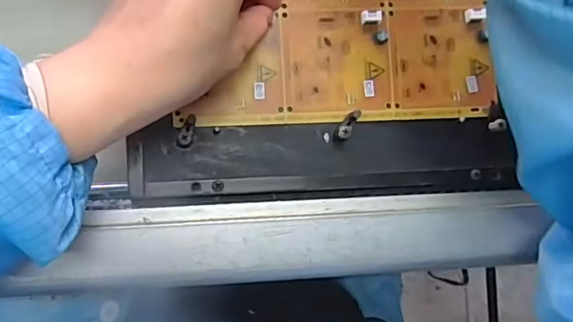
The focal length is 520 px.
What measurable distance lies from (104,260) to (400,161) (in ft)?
0.65

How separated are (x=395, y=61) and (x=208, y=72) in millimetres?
150

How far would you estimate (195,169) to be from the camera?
1.059 feet

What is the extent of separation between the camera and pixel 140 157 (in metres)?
0.30

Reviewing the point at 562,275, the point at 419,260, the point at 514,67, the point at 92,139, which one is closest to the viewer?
the point at 92,139

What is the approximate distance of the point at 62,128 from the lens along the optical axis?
216mm

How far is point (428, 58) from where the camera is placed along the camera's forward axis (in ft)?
1.17

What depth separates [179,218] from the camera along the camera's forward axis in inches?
12.22

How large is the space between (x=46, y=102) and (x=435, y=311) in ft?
3.55

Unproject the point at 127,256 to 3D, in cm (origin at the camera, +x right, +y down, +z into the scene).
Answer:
(-9.5, 5.7, 29.9)

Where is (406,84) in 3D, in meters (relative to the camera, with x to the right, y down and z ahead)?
(0.076, -0.050, 0.352)

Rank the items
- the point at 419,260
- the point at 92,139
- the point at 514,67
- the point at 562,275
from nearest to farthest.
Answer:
the point at 92,139
the point at 514,67
the point at 562,275
the point at 419,260

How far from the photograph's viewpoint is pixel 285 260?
31.8 centimetres

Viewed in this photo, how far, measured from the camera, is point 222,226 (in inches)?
12.23

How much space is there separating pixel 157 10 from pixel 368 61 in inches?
6.30

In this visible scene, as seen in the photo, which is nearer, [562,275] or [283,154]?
[562,275]

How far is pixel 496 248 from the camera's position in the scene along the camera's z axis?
337 millimetres

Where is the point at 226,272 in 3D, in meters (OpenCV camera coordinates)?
(-0.037, 0.067, 0.311)

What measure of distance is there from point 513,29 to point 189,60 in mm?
157

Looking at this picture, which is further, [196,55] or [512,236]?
[512,236]

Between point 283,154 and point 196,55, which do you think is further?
point 283,154

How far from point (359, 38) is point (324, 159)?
0.271 feet

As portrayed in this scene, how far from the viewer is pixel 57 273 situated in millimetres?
290
